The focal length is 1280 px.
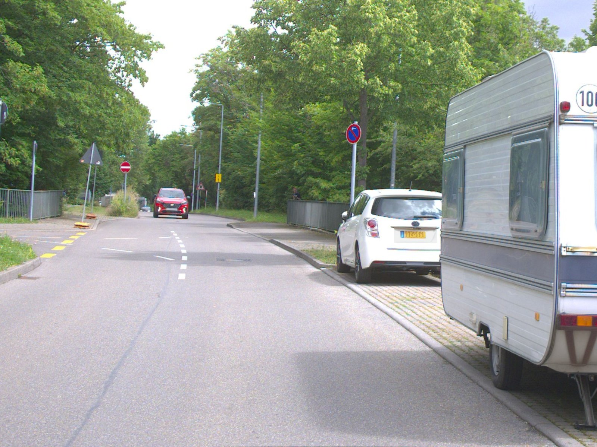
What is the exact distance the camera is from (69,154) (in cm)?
4959

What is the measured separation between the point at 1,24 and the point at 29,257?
904 inches

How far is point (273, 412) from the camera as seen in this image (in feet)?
30.2

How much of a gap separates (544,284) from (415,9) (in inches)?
766

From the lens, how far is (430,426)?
28.6 feet

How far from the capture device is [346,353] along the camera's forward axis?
1268cm

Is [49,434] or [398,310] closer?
[49,434]

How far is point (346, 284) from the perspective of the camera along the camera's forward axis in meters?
22.1

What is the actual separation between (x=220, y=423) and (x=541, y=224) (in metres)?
2.57

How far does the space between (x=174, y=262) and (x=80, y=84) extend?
23484 millimetres

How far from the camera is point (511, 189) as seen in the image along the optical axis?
9407 mm

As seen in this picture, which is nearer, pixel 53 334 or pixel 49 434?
pixel 49 434

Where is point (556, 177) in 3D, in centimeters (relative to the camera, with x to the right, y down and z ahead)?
(170, -30, 843)

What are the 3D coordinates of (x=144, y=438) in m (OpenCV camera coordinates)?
(-0.98, 1.37, 8.16)

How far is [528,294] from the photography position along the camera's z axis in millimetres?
8727

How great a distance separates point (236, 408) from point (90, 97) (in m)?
40.3

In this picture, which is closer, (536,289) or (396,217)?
(536,289)

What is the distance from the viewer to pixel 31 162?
4934cm

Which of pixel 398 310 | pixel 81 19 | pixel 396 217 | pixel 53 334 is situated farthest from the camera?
pixel 81 19

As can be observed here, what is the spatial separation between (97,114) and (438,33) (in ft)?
86.7

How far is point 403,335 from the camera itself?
14.2m

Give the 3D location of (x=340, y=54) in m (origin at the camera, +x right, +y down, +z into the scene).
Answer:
(0.87, -3.48, 26.40)

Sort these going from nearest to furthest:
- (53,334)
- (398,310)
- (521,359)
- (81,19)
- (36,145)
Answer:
(521,359) < (53,334) < (398,310) < (36,145) < (81,19)
